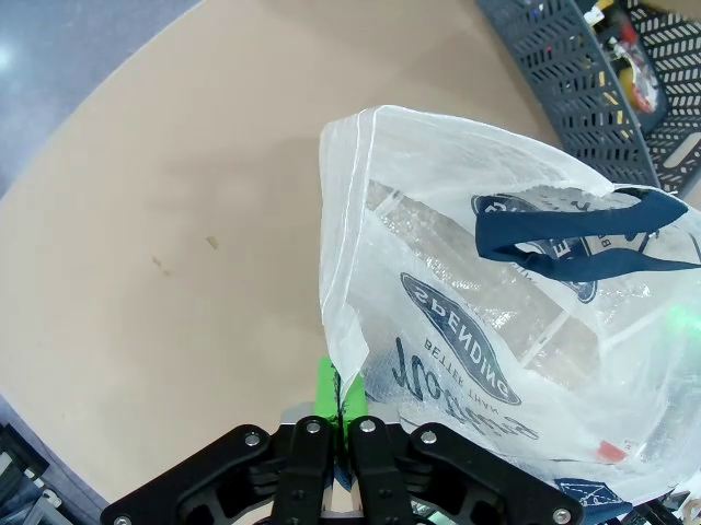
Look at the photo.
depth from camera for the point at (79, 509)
About 143.2 centimetres.

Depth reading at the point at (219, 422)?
About 38.5 centimetres.

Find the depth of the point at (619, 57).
About 33.5 centimetres.

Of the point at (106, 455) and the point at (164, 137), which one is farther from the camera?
The point at (106, 455).

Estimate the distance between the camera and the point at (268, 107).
About 31.8 centimetres.

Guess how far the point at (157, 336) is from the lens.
About 35.5 centimetres.

